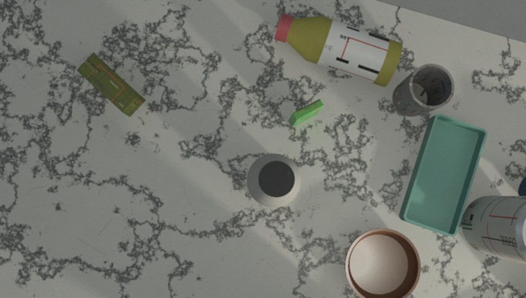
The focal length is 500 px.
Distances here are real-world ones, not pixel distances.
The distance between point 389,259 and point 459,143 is 156 millimeters.
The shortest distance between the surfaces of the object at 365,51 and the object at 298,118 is 43 millimeters.
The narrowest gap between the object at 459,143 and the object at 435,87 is 10 millimeters.
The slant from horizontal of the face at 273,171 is 0 degrees.
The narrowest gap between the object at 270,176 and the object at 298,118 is 43 millimeters.
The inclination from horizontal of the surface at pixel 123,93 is 0 degrees.
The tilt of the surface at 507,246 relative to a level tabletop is 90 degrees.
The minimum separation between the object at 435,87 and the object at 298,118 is 87 millimeters.
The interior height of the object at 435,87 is 65 millimeters.
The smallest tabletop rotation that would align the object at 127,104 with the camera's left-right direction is 42 degrees.
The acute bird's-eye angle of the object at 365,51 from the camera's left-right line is 19 degrees.
